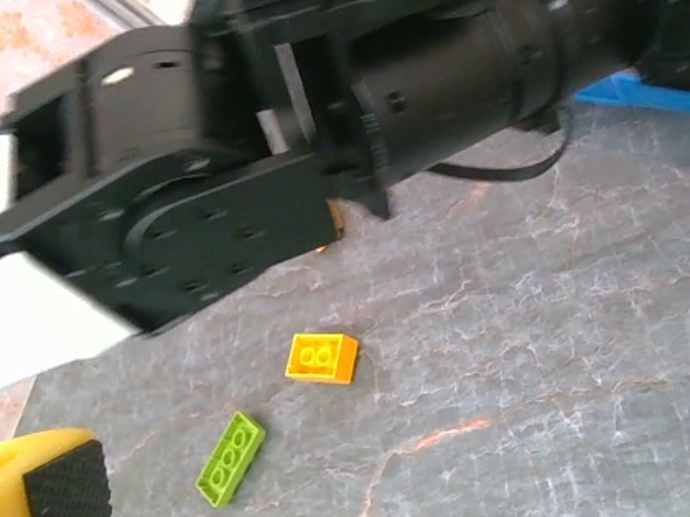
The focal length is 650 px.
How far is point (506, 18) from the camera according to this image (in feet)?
0.58

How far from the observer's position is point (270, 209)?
17.1 centimetres

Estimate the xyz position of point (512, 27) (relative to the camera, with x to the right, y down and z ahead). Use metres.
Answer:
(0.048, -0.067, 0.178)

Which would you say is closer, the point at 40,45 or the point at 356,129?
the point at 356,129

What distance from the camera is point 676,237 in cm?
36.3

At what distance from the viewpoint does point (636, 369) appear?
351 mm

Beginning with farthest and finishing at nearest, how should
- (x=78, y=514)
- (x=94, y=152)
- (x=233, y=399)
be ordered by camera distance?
(x=233, y=399) → (x=94, y=152) → (x=78, y=514)

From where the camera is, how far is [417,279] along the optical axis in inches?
18.78

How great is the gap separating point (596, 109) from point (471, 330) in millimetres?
178

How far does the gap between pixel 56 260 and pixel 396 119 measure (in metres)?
0.09

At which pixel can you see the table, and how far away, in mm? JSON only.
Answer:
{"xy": [633, 371], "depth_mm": 352}

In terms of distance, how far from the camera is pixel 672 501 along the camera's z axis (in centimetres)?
31.7

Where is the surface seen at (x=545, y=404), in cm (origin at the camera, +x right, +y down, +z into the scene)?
(12.0, 8.7, 37.9)

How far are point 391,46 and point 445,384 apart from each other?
0.30m

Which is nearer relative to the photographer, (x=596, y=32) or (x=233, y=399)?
(x=596, y=32)

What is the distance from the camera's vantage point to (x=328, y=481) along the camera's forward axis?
46.0 cm

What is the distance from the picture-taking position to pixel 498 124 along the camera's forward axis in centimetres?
19.1

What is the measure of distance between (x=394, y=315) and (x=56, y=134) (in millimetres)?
321
